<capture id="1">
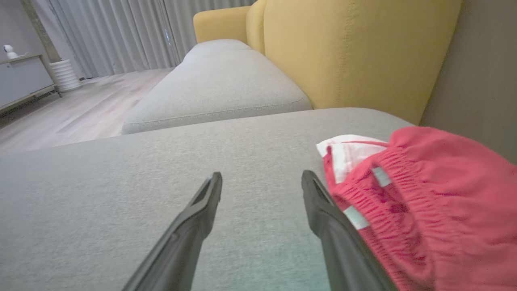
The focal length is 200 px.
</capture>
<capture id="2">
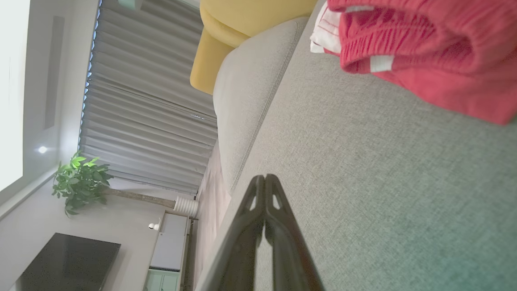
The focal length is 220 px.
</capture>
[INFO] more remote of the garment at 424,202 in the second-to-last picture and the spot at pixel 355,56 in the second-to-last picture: the spot at pixel 355,56 in the second-to-last picture
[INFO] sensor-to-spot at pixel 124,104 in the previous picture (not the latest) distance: 178.8 cm
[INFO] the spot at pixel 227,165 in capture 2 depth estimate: 70.1 cm
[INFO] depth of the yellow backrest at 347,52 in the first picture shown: 45.8 cm
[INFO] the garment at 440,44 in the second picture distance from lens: 9.1 cm
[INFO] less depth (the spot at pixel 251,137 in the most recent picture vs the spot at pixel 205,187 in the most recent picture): the spot at pixel 251,137 in the most recent picture
